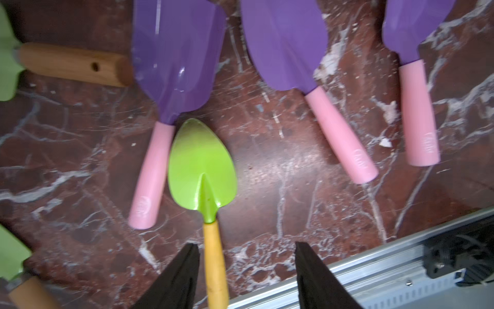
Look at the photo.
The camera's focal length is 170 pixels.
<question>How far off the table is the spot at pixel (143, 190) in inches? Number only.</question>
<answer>1.0</answer>
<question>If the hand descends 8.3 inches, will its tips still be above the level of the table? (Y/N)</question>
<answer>N.</answer>
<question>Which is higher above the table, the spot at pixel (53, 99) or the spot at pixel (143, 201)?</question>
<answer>spot at pixel (143, 201)</answer>
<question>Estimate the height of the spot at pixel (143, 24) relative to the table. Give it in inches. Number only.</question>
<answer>0.8</answer>
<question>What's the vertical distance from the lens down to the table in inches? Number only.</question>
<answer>7.2</answer>
